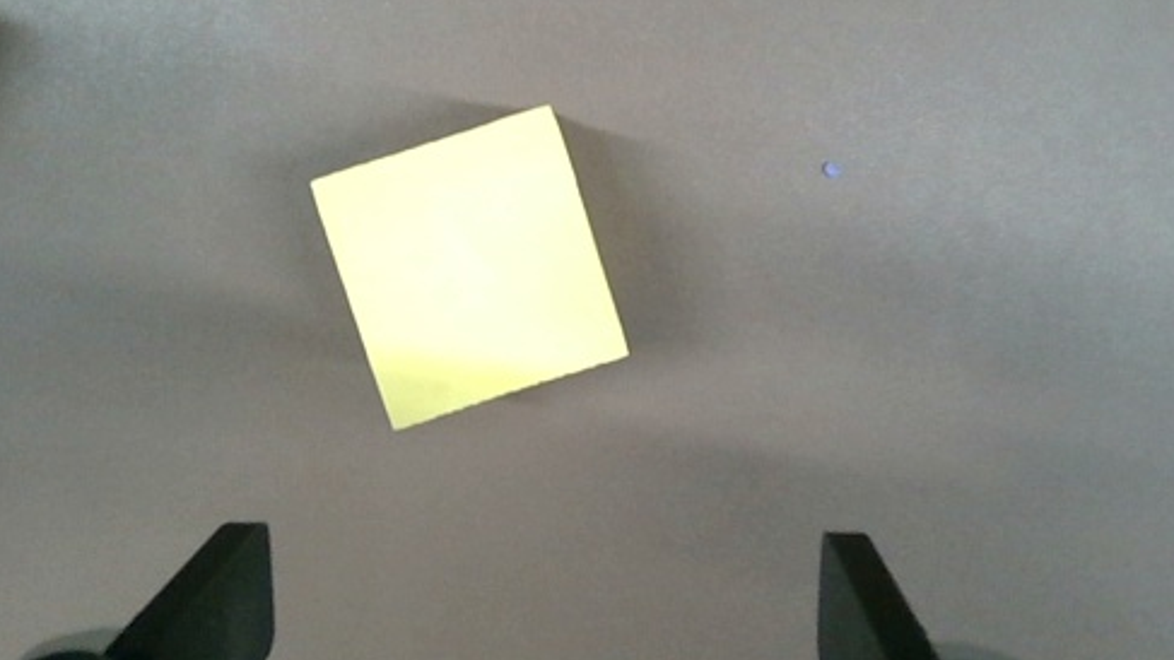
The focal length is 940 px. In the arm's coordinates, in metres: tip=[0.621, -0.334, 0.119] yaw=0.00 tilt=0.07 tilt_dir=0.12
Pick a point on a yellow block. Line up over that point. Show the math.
Yellow block: at (468, 266)
Where the gripper would land: (543, 397)
Gap right in the image ≈ -0.016 m
Gap up in the image ≈ 0.049 m
Image right, in the arm's axes = (cos(yaw), sin(yaw)) = (cos(0.00), sin(0.00)) = (1.000, 0.000)
Image up, in the arm's axes = (-sin(yaw), cos(yaw)) = (0.000, 1.000)
Move = gap right × image right + gap up × image up = -0.016 × (1.000, 0.000) + 0.049 × (0.000, 1.000) = (-0.016, 0.049) m
New position = tip + move = (0.621, -0.334) + (-0.016, 0.049) = (0.605, -0.285) m
Length of the move = √((-0.016)² + 0.049²) = 0.052 m
Lined up before moving (within 0.02 m)? 0.052 ≥ 0.02, so no
